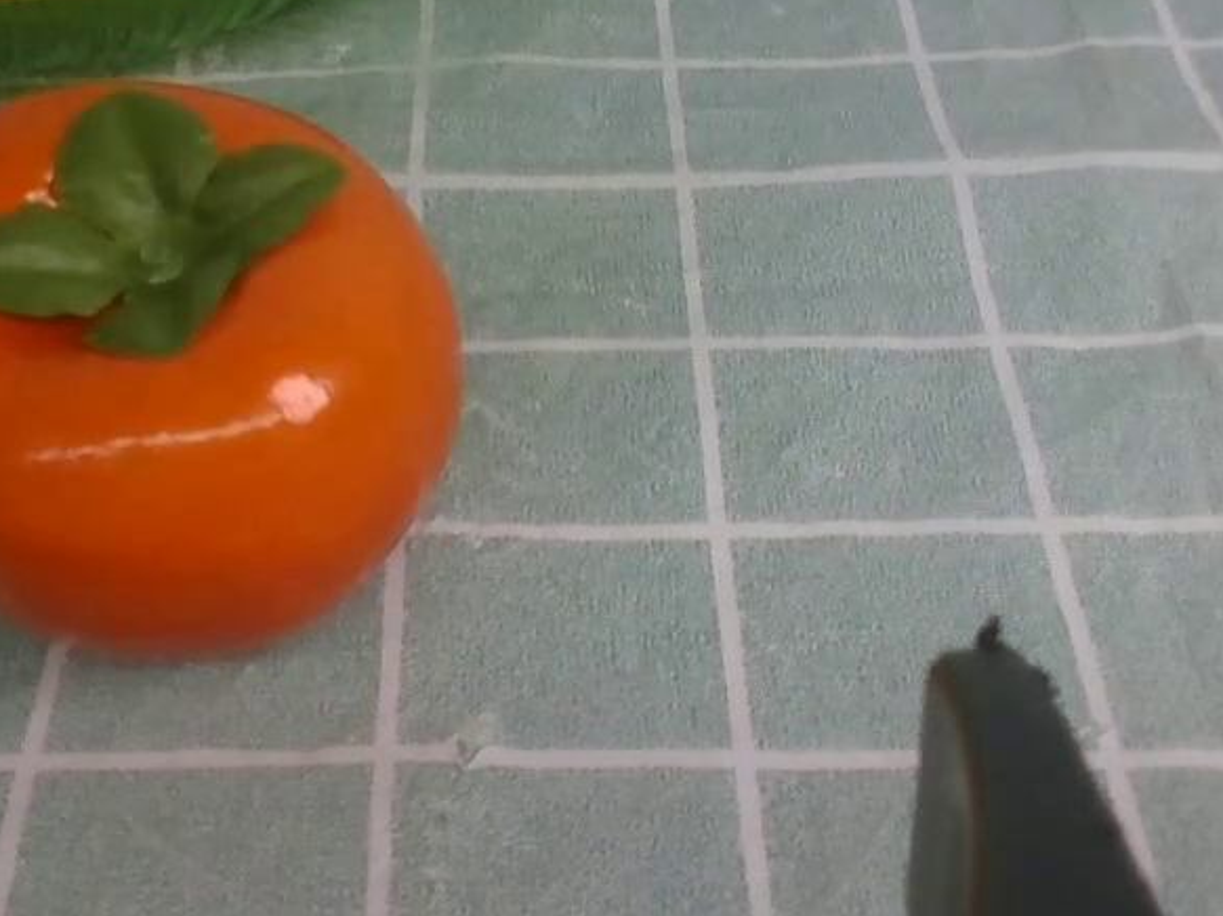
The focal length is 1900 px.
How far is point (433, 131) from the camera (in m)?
0.363
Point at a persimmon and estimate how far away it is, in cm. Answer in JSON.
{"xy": [152, 335], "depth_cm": 24.2}
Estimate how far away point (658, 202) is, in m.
0.345
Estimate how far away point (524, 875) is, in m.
0.248
